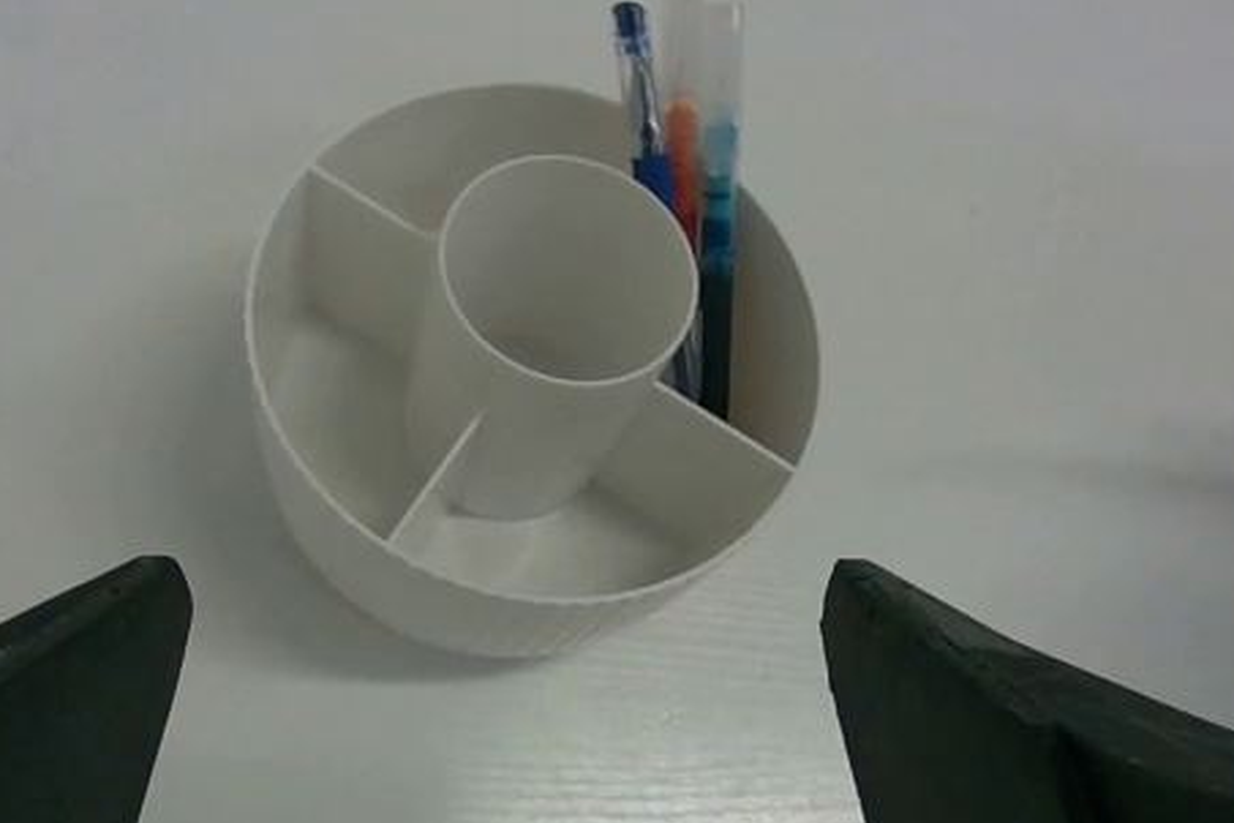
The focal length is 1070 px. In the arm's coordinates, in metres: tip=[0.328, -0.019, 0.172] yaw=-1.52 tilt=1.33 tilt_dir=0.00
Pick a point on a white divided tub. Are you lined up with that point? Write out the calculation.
White divided tub: at (508, 598)
Where the gripper would land if lowered vertically: (404, 774)
Gap right in the image ≈ 0.014 m
Gap up in the image ≈ 0.025 m
Image right, in the arm's axes = (cos(yaw), sin(yaw)) = (cos(-1.52), sin(-1.52)) = (0.051, -0.999)
Image up, in the arm's axes = (-sin(yaw), cos(yaw)) = (0.999, 0.051)
Move = gap right × image right + gap up × image up = 0.014 × (0.051, -0.999) + 0.025 × (0.999, 0.051) = (0.026, -0.013) m
New position = tip + move = (0.328, -0.019) + (0.026, -0.013) = (0.354, -0.032) m
Distance to move = √(0.026² + (-0.013)²) = 0.029 m
Lined up (within 0.02 m)? 0.029 ≥ 0.02, so no
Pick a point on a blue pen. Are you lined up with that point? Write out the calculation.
Blue pen: at (717, 230)
Where the gripper would land if lowered vertically: (404, 774)
Gap right in the image ≈ 0.073 m
Gap up in the image ≈ 0.134 m
Image right, in the arm's axes = (cos(yaw), sin(yaw)) = (cos(-1.52), sin(-1.52)) = (0.051, -0.999)
Image up, in the arm's axes = (-sin(yaw), cos(yaw)) = (0.999, 0.051)
Move = gap right × image right + gap up × image up = 0.073 × (0.051, -0.999) + 0.134 × (0.999, 0.051) = (0.138, -0.066) m
New position = tip + move = (0.328, -0.019) + (0.138, -0.066) = (0.466, -0.085) m
Distance to move = √(0.138² + (-0.066)²) = 0.153 m
Lined up (within 0.02 m)? 0.153 ≥ 0.02, so no
